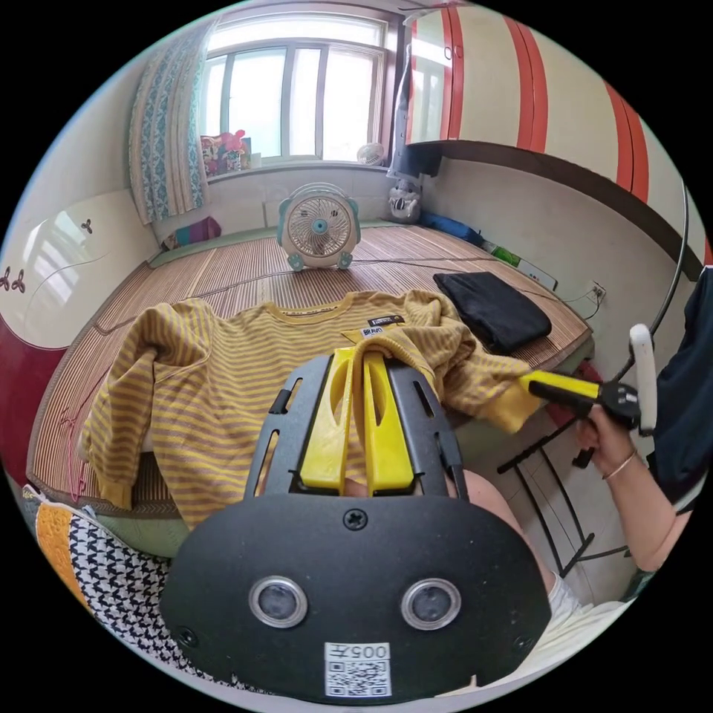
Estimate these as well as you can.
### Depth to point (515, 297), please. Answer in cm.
70.1 centimetres

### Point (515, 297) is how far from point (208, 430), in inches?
41.7 inches

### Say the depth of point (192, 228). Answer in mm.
1267 millimetres

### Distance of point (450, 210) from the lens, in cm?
166.2 centimetres

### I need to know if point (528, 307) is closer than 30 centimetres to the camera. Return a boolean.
False

